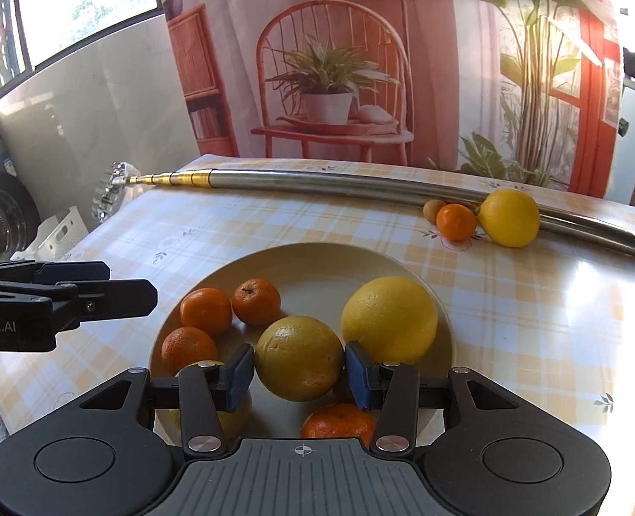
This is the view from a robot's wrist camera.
Looking through the camera, the plate at x=314, y=255 is about 26.4 cm away.
In camera coordinates, pixel x=190, y=110 has a depth of 93.4 cm.
The estimated depth of the pole at x=336, y=182 from the camera is 37.5 cm.
